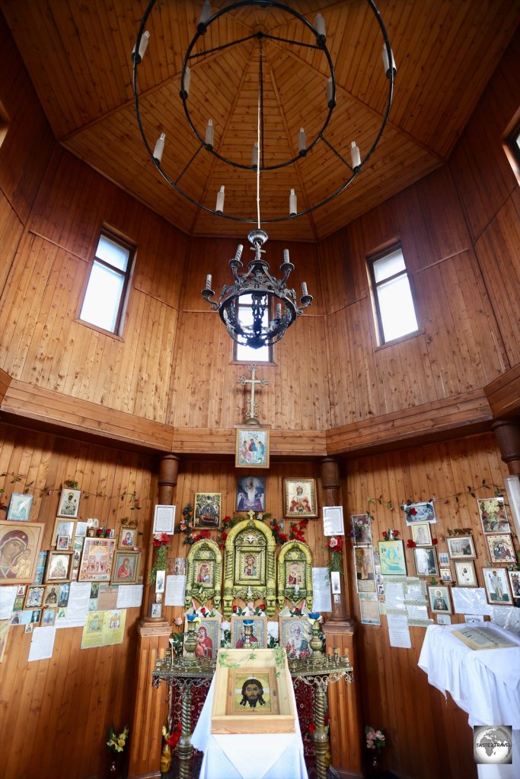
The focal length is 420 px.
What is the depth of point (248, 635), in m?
4.891
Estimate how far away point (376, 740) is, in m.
5.484
